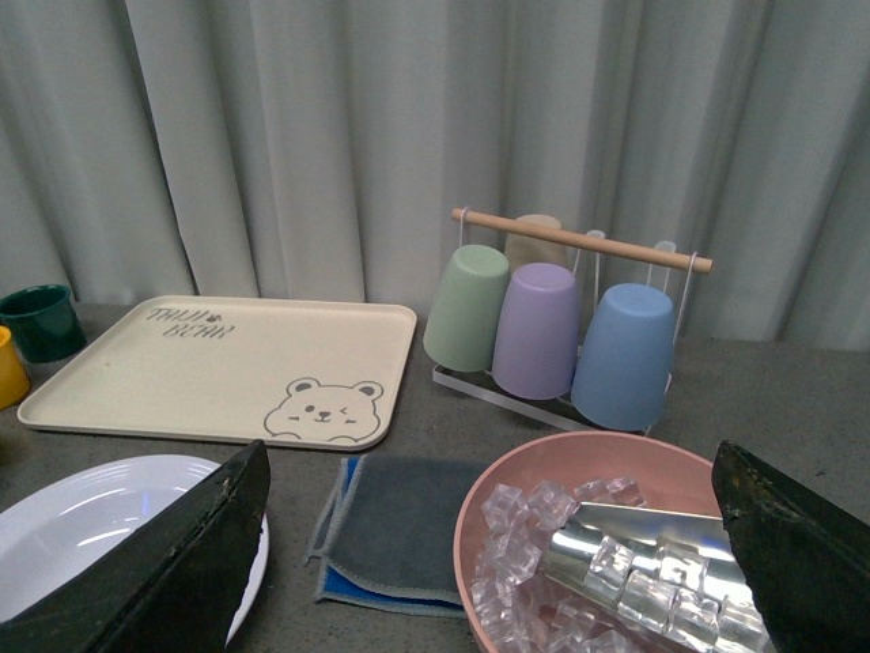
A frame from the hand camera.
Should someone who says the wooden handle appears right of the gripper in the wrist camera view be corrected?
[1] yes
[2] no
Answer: 2
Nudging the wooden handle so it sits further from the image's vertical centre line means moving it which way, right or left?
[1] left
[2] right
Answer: 2
